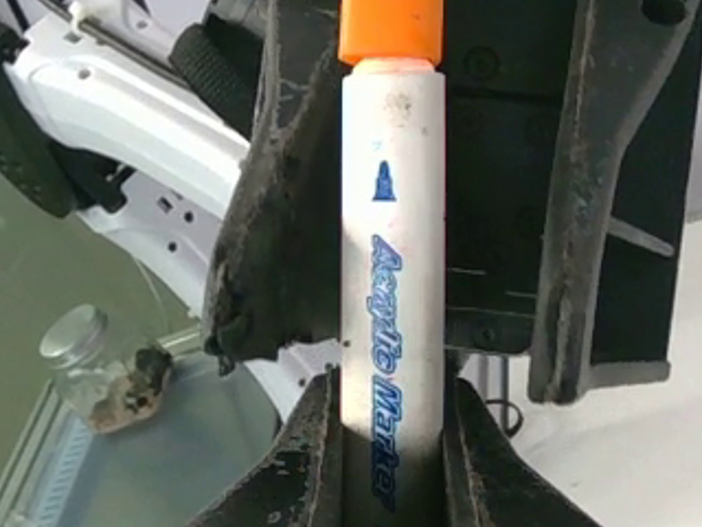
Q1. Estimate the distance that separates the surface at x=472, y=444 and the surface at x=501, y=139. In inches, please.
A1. approximately 3.4 inches

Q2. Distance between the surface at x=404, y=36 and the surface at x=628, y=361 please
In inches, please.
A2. approximately 3.1 inches

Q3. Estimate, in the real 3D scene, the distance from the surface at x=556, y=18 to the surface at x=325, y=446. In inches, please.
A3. approximately 4.2 inches

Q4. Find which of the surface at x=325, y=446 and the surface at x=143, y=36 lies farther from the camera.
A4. the surface at x=143, y=36

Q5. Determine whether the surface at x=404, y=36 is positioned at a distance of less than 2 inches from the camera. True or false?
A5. false

